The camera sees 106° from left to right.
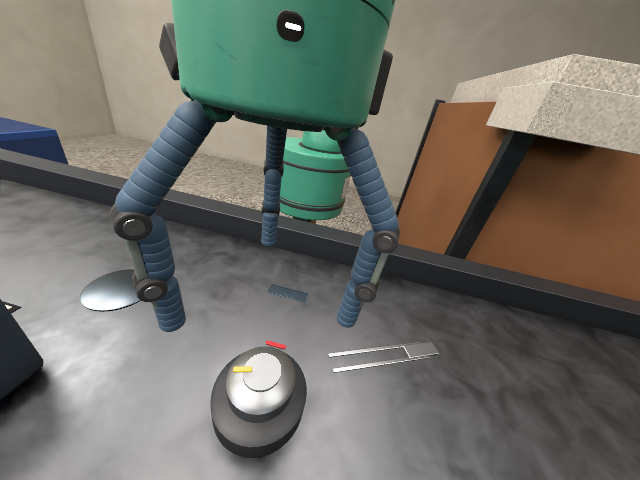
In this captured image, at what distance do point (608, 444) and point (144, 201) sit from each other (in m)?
0.597

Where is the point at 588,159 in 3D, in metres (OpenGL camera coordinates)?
(0.796, 0.239, -0.718)

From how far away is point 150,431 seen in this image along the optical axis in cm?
26.0

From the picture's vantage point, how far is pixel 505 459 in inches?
11.52

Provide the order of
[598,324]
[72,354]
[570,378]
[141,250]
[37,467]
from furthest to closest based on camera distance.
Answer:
[598,324], [570,378], [72,354], [37,467], [141,250]

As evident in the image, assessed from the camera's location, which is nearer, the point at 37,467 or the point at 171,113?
the point at 37,467

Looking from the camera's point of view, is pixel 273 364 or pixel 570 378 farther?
pixel 570 378

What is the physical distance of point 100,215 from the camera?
58.8 centimetres

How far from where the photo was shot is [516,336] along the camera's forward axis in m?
0.472

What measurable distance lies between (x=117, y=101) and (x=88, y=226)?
202.96 inches

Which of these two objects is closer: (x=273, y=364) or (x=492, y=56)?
(x=273, y=364)

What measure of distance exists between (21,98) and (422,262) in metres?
5.158

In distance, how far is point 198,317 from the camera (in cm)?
39.0

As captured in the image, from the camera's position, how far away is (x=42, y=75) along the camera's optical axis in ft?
10.665

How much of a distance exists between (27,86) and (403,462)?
532.0 cm

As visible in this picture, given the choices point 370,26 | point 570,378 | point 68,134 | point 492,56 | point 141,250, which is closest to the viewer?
point 370,26

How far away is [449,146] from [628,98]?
27.86 inches

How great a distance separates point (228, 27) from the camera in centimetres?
8.5

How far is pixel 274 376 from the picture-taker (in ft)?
0.868

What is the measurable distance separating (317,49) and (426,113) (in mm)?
3966

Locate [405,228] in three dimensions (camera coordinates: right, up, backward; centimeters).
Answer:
(60.3, 8.1, -170.6)

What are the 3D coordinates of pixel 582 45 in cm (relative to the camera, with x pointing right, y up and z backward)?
(299.9, 222.2, -276.6)

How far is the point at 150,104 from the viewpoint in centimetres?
402.5
